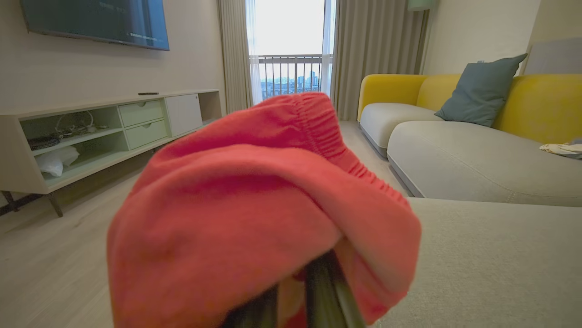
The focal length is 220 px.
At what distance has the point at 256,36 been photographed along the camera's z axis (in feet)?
11.487

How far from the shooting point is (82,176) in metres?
1.154

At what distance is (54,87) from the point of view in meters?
1.258

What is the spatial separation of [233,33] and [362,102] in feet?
7.129

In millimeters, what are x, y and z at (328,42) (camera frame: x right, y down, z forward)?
(577, -1849, 3430)

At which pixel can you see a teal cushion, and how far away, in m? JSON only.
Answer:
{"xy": [481, 89], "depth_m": 1.366}

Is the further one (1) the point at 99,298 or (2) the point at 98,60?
(2) the point at 98,60

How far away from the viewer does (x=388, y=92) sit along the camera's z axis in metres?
2.664

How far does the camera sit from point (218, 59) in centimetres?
333.9

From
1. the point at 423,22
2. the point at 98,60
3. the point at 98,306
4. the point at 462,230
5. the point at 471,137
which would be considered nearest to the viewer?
the point at 462,230

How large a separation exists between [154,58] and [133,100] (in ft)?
2.906

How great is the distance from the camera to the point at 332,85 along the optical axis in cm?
353.1

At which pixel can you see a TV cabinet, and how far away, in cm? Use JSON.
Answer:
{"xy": [90, 132], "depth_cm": 123.2}

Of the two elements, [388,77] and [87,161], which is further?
[388,77]

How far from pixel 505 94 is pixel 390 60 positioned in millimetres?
2376

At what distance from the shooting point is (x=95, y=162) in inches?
50.25

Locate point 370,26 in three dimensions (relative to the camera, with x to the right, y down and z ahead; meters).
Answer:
(1.149, -1.969, 3.208)

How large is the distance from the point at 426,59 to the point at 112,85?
366.2cm

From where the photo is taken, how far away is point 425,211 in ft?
1.494
